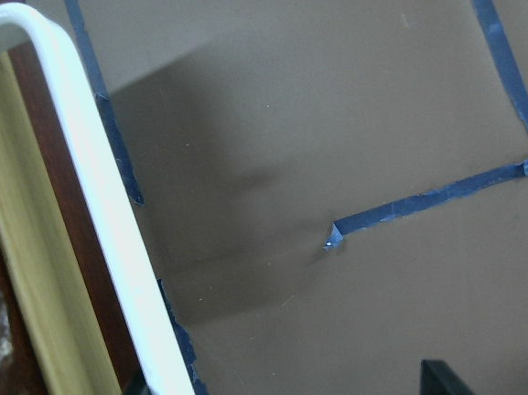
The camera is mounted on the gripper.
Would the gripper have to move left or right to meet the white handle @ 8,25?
Confirmed: left.
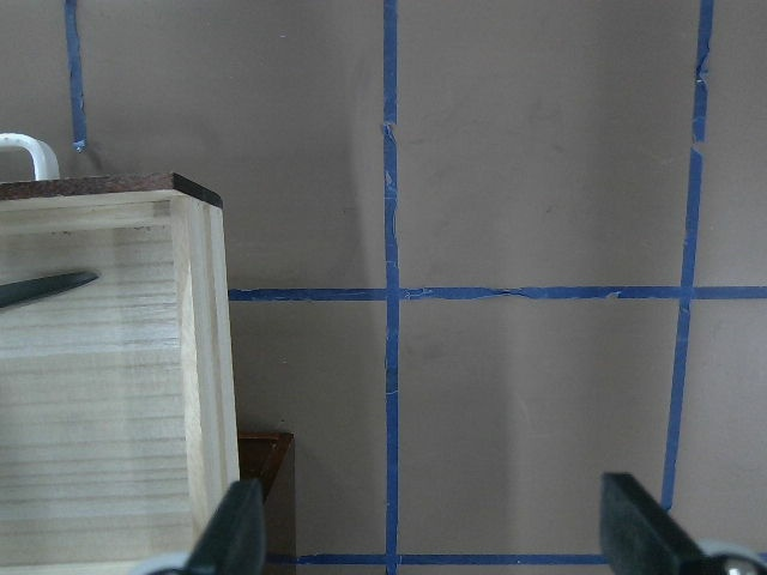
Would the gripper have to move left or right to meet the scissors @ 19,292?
Confirmed: left.
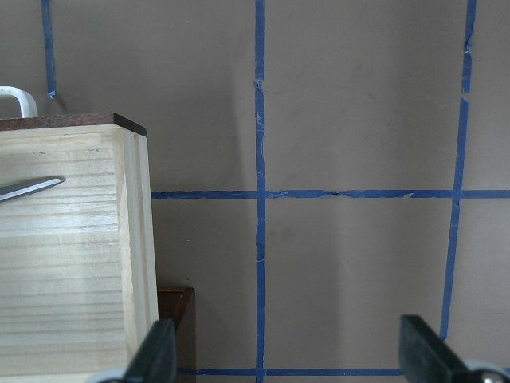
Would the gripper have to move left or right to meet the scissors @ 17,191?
Confirmed: left.
